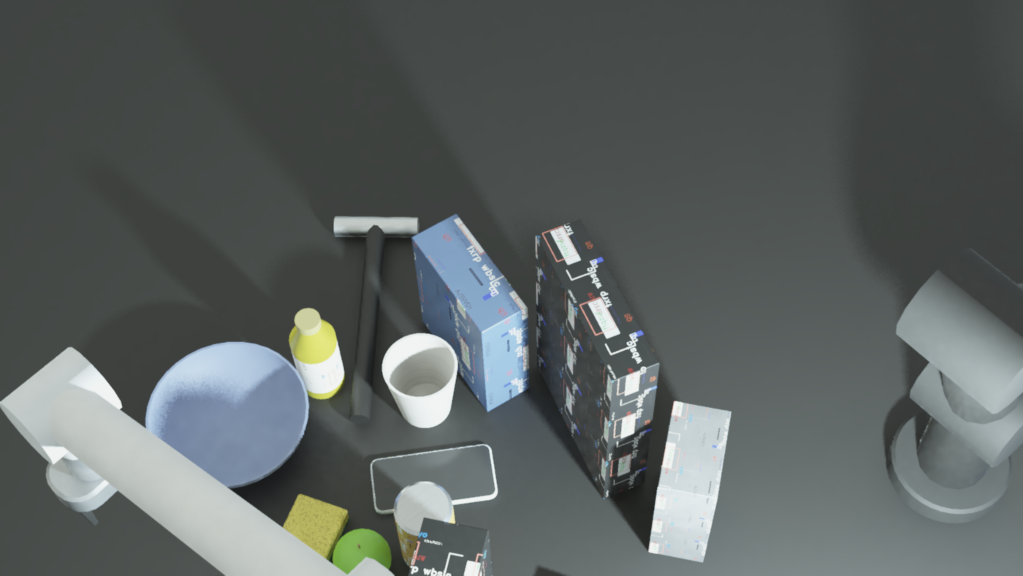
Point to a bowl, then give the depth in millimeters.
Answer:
(231, 411), 1924 millimeters

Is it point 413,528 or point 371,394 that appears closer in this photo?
point 413,528

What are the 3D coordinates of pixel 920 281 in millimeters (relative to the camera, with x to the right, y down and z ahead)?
(530, -8, 2008)

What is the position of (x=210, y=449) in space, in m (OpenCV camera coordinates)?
(-0.369, 0.197, 1.896)

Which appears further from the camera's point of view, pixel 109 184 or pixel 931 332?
pixel 109 184

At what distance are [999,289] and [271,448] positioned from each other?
901mm

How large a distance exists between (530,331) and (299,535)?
0.40m

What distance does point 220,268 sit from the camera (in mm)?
2040

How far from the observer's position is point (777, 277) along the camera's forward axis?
2.02 meters

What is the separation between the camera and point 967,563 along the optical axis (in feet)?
5.92

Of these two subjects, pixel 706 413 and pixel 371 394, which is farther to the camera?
pixel 371 394

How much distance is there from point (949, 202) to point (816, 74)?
10.69 inches

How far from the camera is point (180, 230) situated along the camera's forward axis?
2.07 metres

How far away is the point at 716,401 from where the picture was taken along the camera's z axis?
1.92m

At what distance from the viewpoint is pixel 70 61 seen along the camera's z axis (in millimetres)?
2234

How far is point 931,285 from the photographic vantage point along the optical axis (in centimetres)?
143.1

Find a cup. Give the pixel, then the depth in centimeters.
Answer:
(421, 377), 192.8 centimeters

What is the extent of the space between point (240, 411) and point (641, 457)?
0.51 m

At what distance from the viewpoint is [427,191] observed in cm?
209.9
